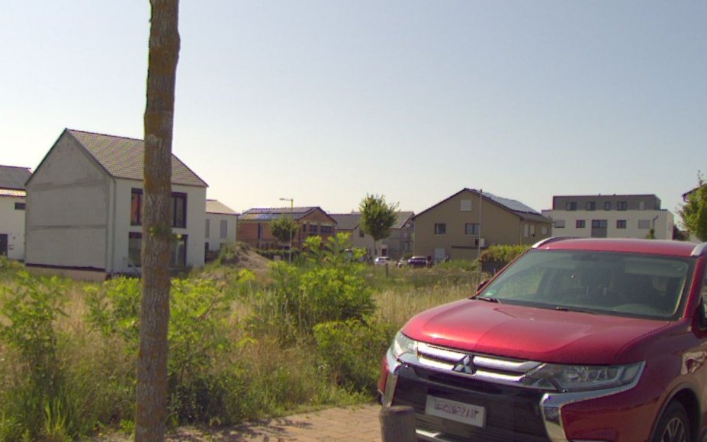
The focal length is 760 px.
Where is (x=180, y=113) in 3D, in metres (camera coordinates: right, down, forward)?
(-0.60, -0.36, 2.59)

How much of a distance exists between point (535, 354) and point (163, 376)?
3.14 m

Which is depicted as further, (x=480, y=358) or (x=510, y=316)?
(x=510, y=316)

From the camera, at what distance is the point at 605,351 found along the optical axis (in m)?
4.55

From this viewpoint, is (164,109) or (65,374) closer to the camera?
(164,109)

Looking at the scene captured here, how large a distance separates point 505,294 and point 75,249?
47.7 m

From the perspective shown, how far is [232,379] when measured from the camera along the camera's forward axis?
6.95 metres

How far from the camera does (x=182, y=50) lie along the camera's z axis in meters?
2.58

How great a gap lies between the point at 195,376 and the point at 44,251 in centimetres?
5034

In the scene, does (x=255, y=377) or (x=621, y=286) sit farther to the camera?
(x=621, y=286)

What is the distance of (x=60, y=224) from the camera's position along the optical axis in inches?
2000

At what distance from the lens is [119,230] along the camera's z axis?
4739 cm

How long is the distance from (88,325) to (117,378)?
2.01ft

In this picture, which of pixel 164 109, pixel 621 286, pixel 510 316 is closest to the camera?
pixel 164 109

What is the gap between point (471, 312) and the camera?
5257 millimetres

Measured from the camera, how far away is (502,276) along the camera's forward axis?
20.8 ft

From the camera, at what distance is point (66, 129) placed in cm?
5081

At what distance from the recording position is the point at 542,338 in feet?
15.3

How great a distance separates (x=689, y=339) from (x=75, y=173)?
49477 millimetres

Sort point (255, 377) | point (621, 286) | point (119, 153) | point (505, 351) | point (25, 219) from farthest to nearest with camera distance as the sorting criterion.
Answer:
point (25, 219) > point (119, 153) > point (621, 286) > point (255, 377) > point (505, 351)

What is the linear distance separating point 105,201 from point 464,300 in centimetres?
4482

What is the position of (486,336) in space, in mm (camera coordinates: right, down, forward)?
(793, 682, 4791)

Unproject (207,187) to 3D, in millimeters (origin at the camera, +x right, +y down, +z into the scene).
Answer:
(-10454, -2340, 53085)
